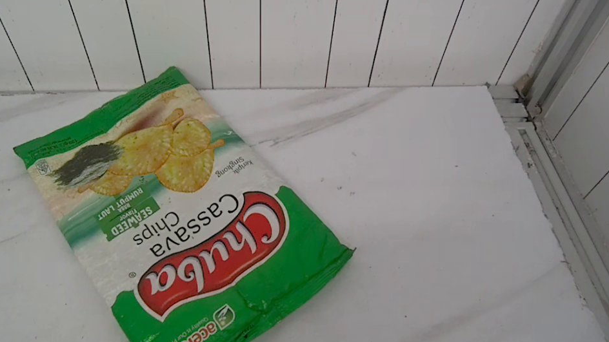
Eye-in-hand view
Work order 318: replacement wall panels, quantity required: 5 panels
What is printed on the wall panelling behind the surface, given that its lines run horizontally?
The lines are vertical, not horizontal.
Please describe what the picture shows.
A green and white bag of Chuba cassava chips lies on a white marbled surface in front of white panelling with dark vertical lines.
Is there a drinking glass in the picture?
No, there is no drinking glass in the picture.
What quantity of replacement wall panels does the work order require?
The work order requires 5 panels.
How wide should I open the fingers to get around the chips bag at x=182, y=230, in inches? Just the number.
6.9
